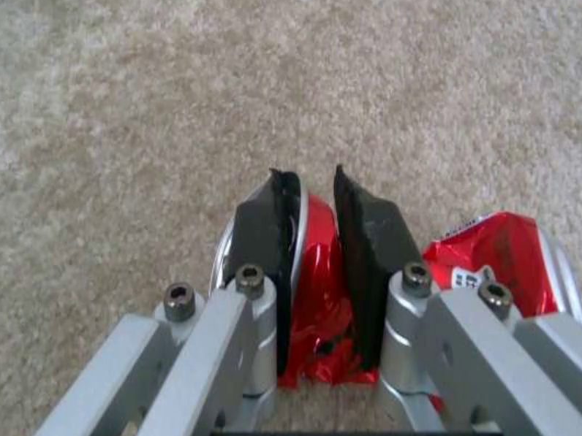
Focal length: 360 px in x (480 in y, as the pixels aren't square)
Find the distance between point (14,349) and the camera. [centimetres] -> 12.9 centimetres from the camera.
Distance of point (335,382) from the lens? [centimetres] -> It's roughly 12.6 centimetres from the lens.
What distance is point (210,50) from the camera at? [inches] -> Depth: 7.9 inches.
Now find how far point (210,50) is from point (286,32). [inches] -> 1.8 inches
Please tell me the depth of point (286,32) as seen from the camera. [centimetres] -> Approximately 21.1 centimetres.
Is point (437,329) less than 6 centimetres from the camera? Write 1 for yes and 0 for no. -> 0
